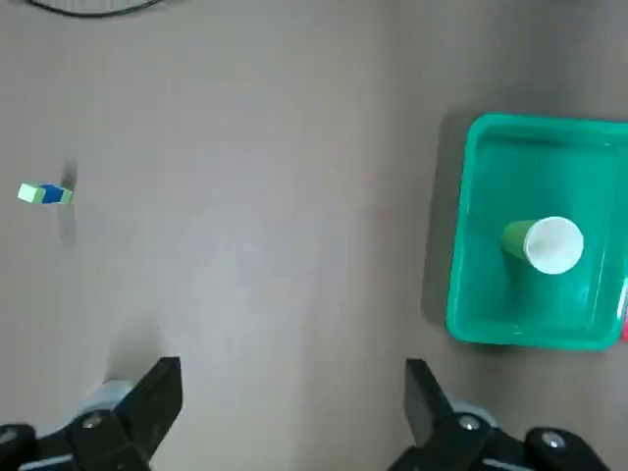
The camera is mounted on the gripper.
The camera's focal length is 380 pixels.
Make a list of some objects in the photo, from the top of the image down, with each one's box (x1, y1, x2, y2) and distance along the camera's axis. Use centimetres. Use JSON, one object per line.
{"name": "green plastic tray", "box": [446, 114, 628, 349], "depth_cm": 57.0}
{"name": "green and blue block", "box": [18, 183, 73, 205], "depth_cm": 50.8}
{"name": "green paper cup", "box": [501, 217, 584, 275], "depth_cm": 47.7}

